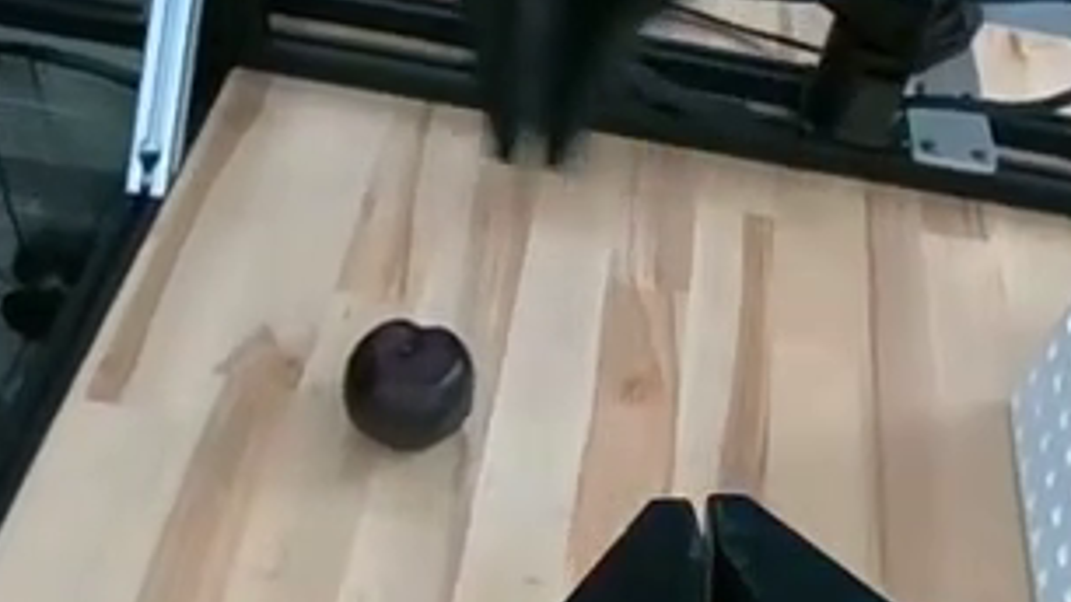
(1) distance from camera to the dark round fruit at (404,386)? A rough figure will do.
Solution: 48 centimetres
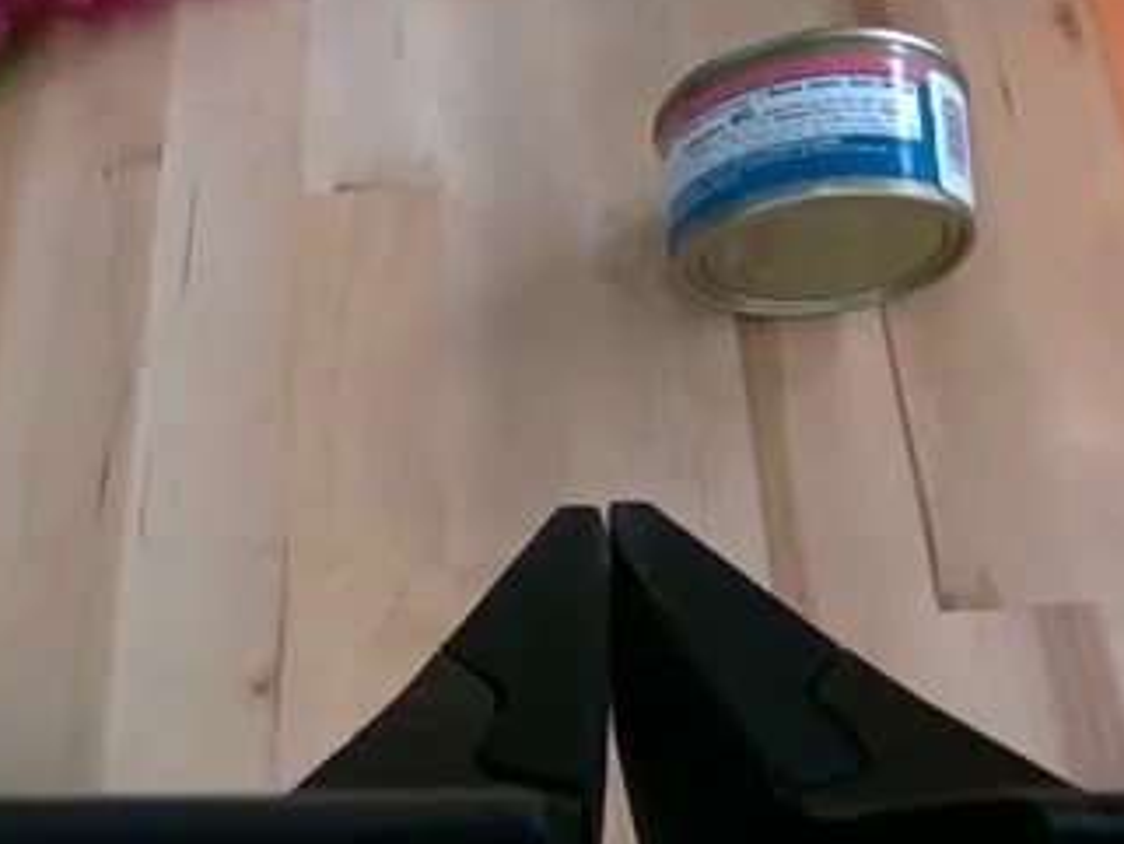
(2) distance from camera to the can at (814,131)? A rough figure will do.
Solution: 27 centimetres
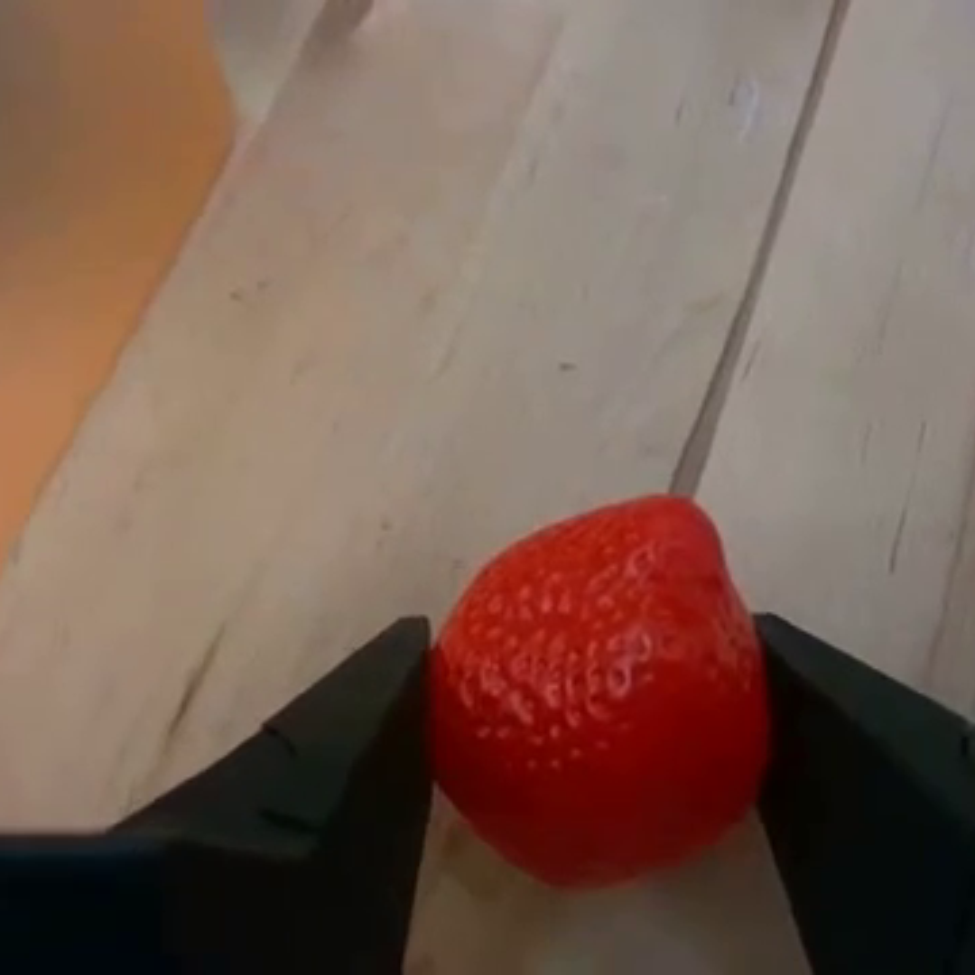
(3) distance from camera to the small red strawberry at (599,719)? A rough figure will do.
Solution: 8 centimetres
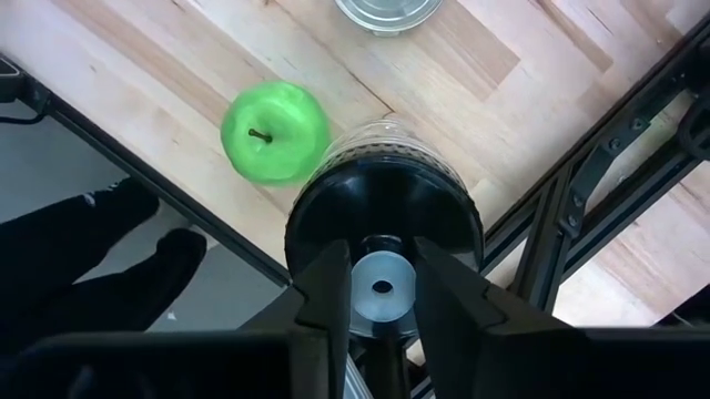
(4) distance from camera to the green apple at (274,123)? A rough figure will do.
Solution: 24 centimetres
